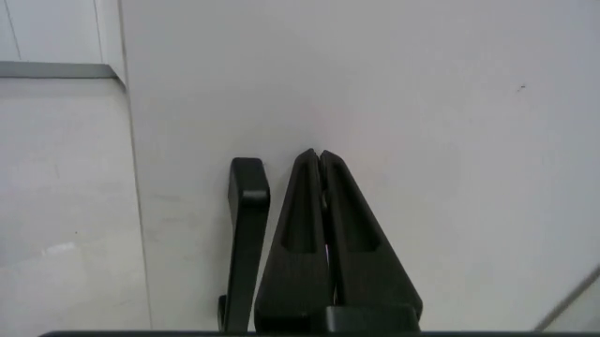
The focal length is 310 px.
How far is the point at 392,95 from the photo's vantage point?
12.3 centimetres

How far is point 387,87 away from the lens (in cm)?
12.1

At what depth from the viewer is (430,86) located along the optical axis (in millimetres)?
127

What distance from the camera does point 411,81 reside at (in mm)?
123
